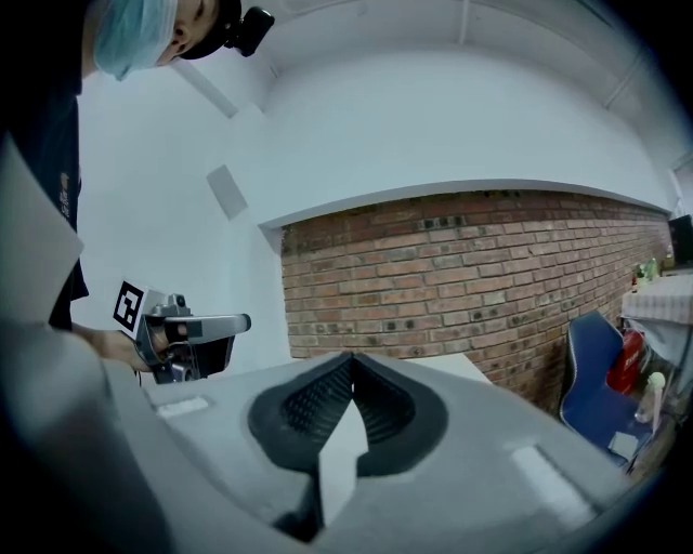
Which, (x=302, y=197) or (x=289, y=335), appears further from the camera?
(x=289, y=335)

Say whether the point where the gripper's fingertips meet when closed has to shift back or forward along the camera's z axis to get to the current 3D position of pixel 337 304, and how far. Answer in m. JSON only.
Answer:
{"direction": "forward", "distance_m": 0.623}

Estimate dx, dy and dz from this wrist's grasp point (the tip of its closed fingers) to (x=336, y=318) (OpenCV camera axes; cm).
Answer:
(-5.6, 15.2, 61.8)

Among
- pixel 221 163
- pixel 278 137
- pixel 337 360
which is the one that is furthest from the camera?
pixel 278 137

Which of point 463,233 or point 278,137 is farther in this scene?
point 278,137

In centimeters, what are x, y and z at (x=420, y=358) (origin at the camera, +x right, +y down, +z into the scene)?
(29.8, 36.0, 61.5)

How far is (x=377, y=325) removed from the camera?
67.8 centimetres

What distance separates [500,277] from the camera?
56.5 cm

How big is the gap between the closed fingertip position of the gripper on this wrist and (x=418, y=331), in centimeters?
63.2

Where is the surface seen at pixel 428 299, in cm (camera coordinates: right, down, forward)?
(32.4, 10.7, 63.8)

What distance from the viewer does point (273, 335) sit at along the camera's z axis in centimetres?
70.3

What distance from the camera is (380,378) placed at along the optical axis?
7.1 centimetres

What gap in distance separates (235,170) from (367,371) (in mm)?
932

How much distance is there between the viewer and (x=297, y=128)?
717mm

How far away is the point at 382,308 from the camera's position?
679mm

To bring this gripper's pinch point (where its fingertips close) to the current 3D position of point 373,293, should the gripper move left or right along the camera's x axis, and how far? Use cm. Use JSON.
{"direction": "right", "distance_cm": 10.6}

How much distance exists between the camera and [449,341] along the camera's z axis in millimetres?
596

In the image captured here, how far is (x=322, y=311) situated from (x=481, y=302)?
0.706m

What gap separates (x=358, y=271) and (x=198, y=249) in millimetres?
679

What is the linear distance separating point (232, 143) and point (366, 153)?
0.688m

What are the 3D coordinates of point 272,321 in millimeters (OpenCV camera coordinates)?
(-367, 229, 715)

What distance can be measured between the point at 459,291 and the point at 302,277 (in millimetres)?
716

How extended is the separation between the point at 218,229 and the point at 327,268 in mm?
533

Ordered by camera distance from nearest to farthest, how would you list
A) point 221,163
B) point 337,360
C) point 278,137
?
point 337,360
point 221,163
point 278,137

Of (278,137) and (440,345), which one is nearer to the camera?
(440,345)

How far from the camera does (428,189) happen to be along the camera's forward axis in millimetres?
581

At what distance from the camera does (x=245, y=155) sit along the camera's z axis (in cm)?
66.2
